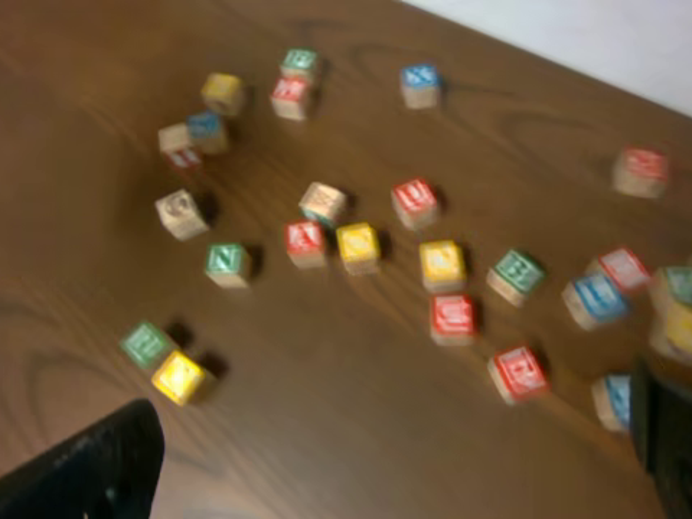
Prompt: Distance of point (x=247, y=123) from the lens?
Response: 52.5 cm.

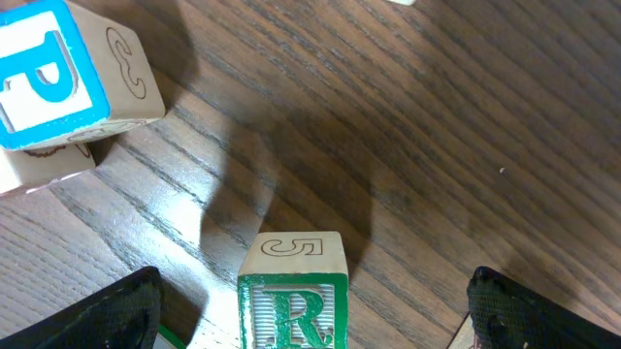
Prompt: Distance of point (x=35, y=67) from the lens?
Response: 7.4 cm.

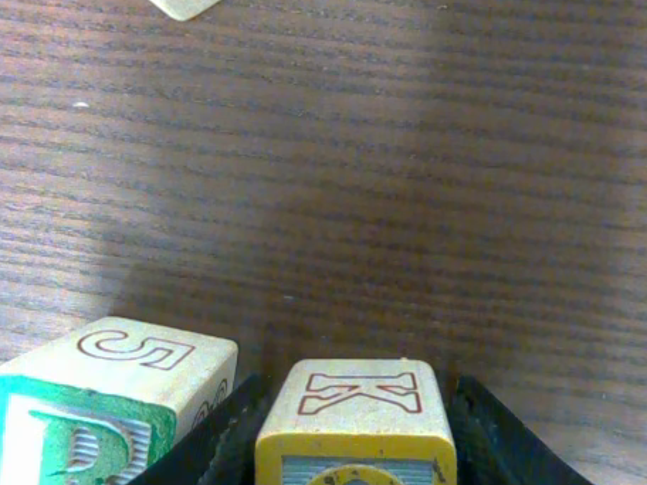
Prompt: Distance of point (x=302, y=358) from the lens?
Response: 9.9 cm.

